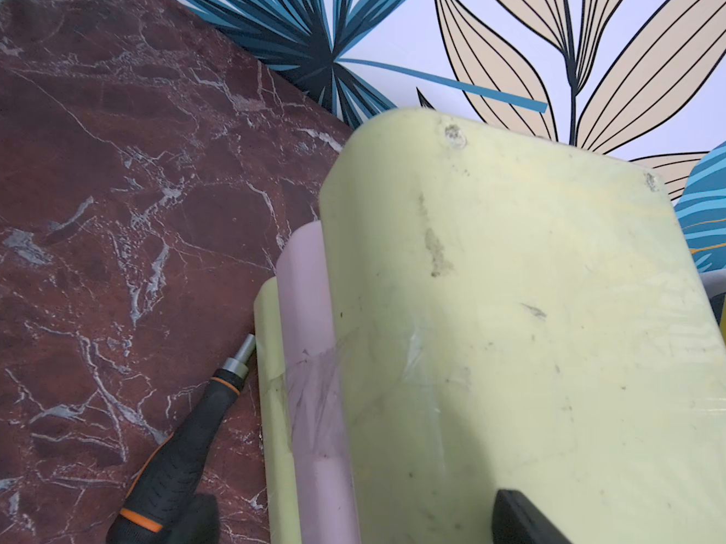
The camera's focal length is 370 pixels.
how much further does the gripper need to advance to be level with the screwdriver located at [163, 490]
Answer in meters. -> 0.092m
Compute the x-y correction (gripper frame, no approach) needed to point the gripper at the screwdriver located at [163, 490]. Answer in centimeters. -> 11.8cm left and 11.5cm down
